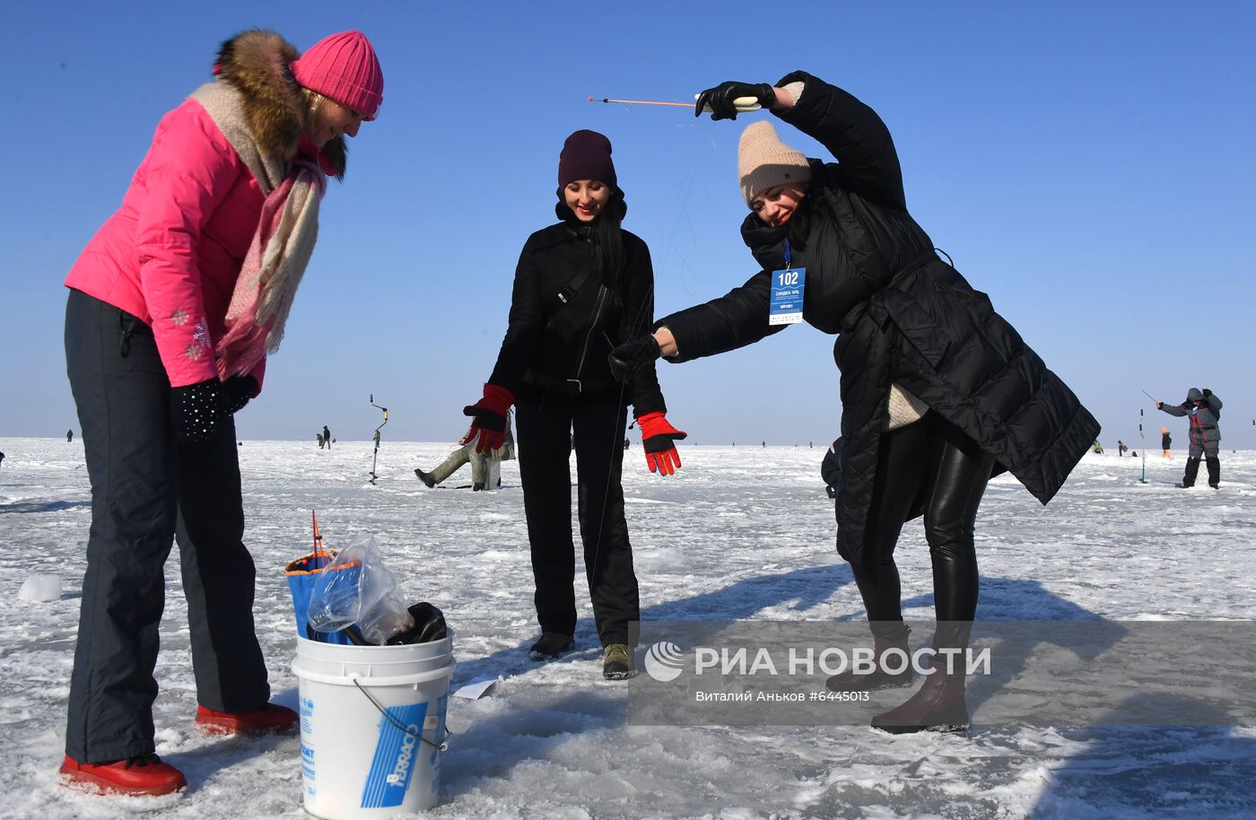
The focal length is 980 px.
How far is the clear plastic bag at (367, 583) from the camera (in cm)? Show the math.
Opposite edges: (368, 535), (369, 644)
Physical span: about 25.8 cm
Span in the image = sqrt((369 - 368)^2 + (644 - 535)^2) = 109 px
Depth = focal length * physical span / span in the image = 980 * 25.8 / 109 = 232.0 cm
